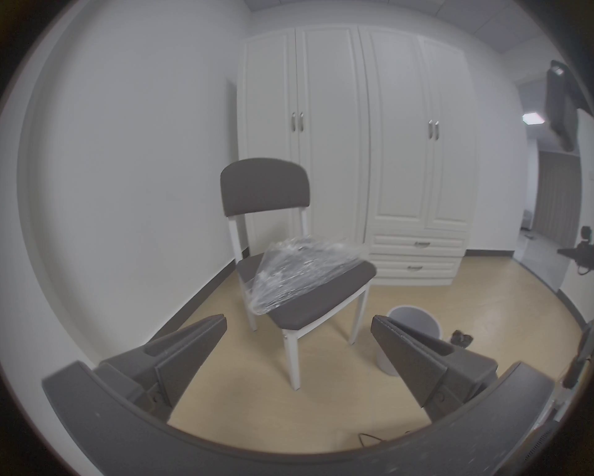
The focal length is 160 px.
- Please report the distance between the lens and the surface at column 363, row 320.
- 789 millimeters.
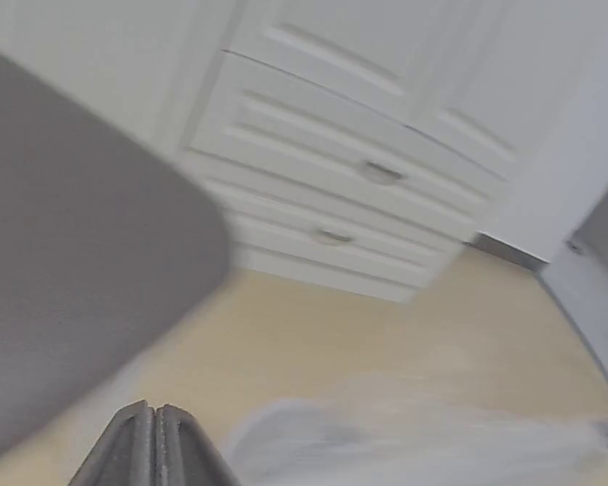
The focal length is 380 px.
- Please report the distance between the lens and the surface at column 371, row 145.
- 749 millimeters.
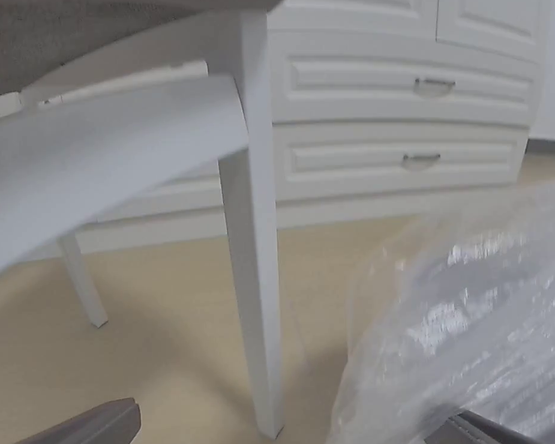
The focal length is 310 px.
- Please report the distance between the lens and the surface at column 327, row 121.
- 660 millimeters.
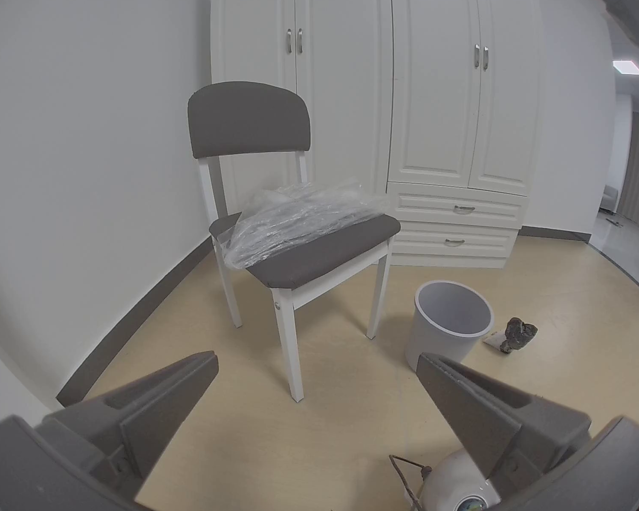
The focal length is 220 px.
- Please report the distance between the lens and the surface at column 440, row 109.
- 747 millimeters.
